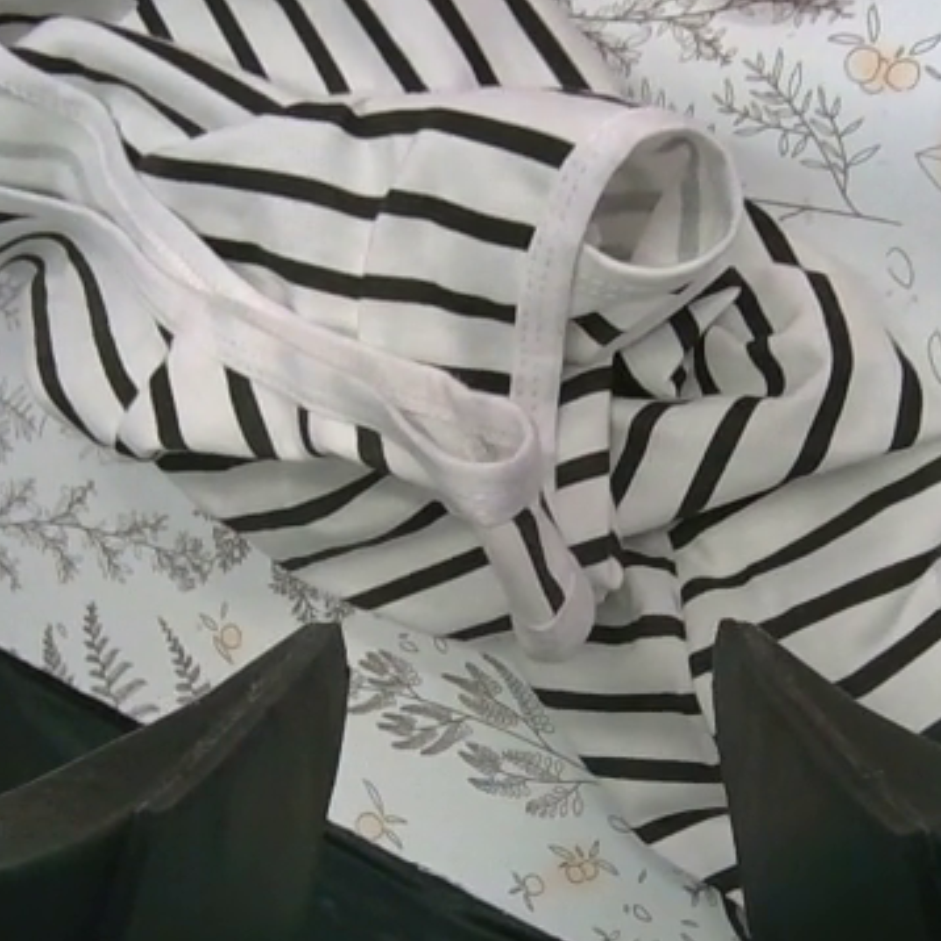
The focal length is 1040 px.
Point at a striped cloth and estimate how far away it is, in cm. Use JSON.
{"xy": [445, 314], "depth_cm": 22.2}
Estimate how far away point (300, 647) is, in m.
0.129
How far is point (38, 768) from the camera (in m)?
0.347
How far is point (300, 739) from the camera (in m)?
0.121
